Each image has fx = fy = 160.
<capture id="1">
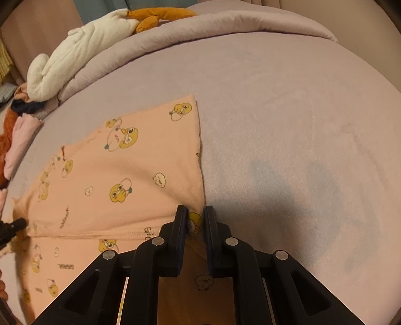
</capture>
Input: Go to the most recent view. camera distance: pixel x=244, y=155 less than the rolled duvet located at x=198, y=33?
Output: yes
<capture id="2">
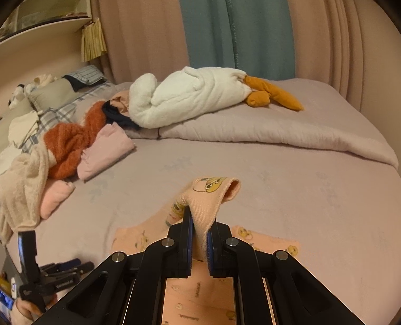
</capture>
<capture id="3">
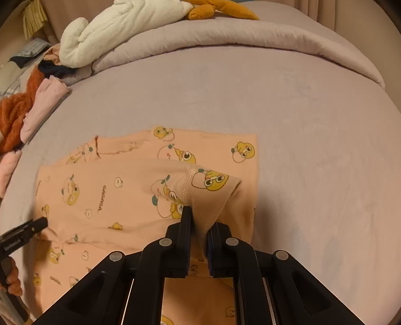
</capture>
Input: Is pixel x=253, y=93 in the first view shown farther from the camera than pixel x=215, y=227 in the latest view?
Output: yes
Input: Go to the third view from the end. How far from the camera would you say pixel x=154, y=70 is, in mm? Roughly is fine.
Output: about 298 millimetres
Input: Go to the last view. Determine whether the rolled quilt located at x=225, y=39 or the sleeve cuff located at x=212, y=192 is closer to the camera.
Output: the sleeve cuff
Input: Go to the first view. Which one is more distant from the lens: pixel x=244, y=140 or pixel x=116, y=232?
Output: pixel x=244, y=140
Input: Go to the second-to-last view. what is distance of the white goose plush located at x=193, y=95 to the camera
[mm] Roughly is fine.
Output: about 561 millimetres
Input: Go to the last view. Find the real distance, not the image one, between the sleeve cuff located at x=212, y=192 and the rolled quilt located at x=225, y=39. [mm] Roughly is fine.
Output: about 428 millimetres
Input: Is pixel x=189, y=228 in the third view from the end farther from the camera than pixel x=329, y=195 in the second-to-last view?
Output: no
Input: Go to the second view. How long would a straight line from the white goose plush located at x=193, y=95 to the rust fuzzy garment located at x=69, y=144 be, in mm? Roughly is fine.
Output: about 551 millimetres
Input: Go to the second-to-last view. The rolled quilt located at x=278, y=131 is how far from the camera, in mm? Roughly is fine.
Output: about 487 millimetres
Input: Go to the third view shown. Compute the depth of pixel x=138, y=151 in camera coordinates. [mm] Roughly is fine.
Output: about 198 millimetres
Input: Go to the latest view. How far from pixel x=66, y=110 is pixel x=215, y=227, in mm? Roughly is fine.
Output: about 522 millimetres
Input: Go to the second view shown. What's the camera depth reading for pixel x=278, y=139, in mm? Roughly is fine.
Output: about 496 millimetres
